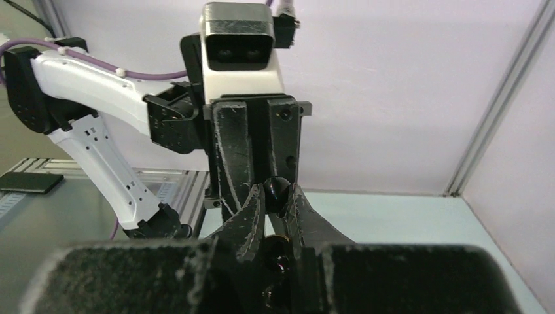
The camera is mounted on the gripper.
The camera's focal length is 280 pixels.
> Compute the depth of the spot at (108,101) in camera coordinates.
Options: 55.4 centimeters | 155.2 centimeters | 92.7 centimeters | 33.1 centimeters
33.1 centimeters
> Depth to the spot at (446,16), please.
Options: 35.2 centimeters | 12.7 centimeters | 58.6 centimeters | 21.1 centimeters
58.6 centimeters
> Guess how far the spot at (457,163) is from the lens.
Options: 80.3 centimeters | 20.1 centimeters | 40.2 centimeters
80.3 centimeters
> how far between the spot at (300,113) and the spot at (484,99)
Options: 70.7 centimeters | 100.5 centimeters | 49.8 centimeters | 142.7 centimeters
70.7 centimeters
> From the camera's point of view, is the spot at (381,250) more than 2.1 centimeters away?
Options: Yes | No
Yes
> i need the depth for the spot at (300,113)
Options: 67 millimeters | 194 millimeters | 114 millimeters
194 millimeters
